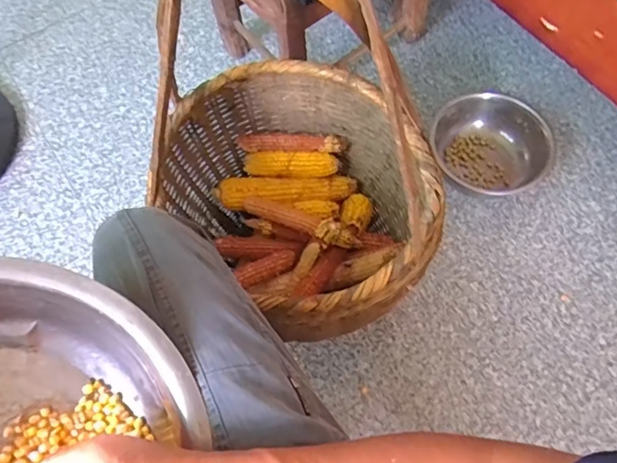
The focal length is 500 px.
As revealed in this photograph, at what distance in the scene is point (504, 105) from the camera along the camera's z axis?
0.966 meters

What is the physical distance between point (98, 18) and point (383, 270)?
101.3 cm

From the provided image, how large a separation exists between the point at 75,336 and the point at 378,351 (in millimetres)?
530

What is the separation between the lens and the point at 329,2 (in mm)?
374

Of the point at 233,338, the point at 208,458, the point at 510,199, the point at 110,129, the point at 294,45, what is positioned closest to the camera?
the point at 208,458

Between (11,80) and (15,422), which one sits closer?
(15,422)

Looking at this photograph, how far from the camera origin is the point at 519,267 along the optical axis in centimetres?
92.0

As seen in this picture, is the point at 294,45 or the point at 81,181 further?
the point at 81,181

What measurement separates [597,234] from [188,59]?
93.3 cm

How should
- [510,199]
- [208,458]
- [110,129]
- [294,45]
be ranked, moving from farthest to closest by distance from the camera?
[110,129] → [510,199] → [294,45] → [208,458]

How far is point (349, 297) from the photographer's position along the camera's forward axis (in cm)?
58.4

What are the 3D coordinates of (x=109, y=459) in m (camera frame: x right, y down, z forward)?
(-0.143, 0.163, 0.361)

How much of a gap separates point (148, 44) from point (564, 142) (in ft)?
3.056

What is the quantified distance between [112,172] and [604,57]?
0.922 m

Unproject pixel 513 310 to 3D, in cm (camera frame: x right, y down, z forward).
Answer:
(36.0, 13.9, 88.5)

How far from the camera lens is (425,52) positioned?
1130 mm

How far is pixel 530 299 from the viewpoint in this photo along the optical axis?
0.894 meters

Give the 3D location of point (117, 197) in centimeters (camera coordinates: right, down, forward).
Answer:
(-38.0, -6.9, 100.4)

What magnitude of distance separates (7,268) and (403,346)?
2.100ft

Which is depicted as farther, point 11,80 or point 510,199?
point 11,80

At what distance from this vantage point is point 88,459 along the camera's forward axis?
372mm

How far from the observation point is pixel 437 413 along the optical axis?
81.8 centimetres

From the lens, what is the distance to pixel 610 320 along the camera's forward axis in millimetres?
879
